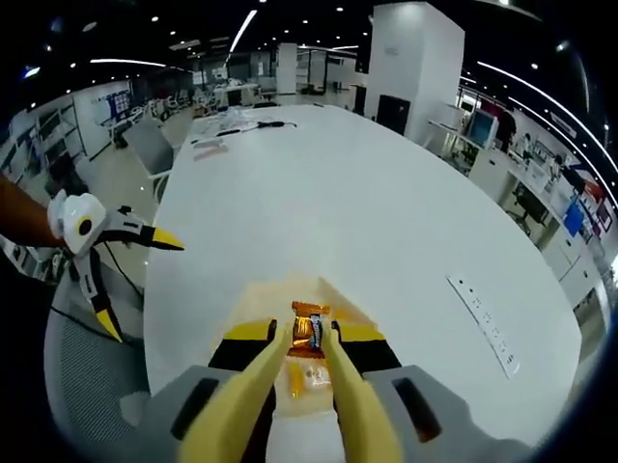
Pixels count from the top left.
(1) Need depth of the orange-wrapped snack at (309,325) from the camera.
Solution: 12.1 cm.
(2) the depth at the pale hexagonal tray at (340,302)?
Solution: 28.6 cm.
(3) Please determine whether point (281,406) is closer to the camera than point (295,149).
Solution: Yes.
